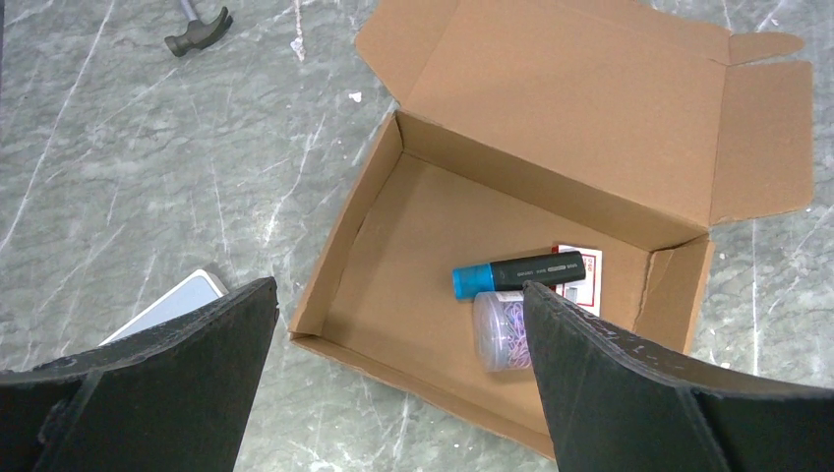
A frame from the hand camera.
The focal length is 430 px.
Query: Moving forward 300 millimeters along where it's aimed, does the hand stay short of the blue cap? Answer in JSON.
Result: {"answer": false}
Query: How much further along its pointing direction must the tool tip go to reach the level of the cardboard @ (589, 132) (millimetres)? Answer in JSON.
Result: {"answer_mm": 202}
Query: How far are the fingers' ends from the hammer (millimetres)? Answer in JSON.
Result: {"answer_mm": 377}
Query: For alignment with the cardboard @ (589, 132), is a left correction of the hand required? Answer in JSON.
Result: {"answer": false}
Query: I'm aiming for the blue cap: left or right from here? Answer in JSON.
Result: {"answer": "right"}
